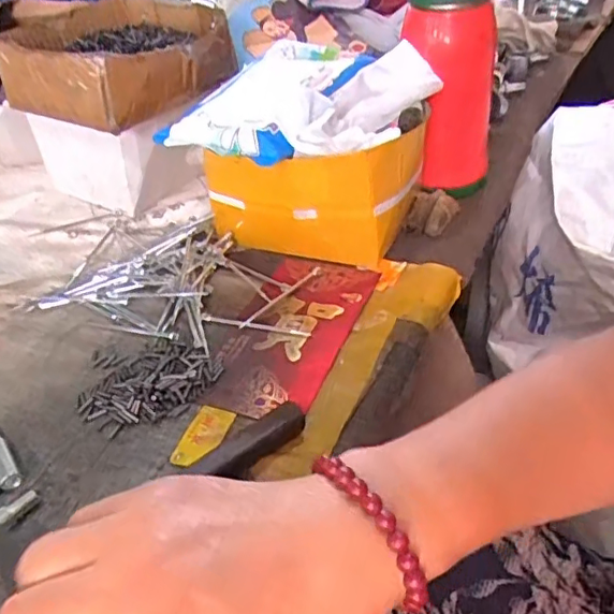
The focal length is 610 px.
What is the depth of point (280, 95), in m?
0.451
